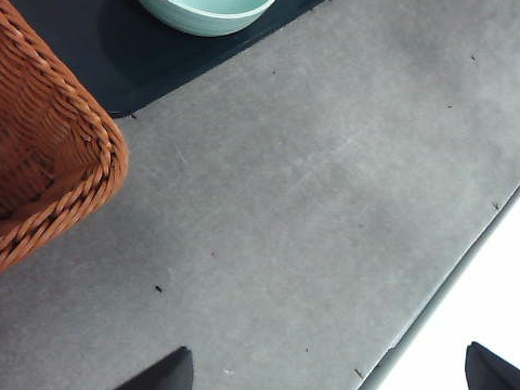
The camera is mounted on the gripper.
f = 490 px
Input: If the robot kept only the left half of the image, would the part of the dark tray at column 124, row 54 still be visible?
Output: Yes.
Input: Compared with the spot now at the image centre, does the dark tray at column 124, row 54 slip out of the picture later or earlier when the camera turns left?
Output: Later.
